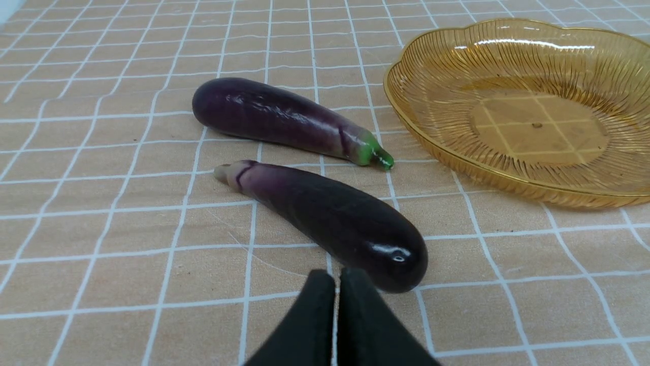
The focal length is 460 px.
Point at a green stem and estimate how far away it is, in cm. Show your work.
Position in the image: (375, 153)
Opposite edges: (362, 148), (390, 154)
Size in pixels = √((390 - 362)² + (154 - 148)²) = 29 px
Real size ≈ 2.1 cm
Depth = focal length × real size / size in pixels = 460 × 2.1 / 29 = 33.3 cm
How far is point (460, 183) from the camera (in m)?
0.328
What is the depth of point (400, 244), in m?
0.245
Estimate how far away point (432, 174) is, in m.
0.336
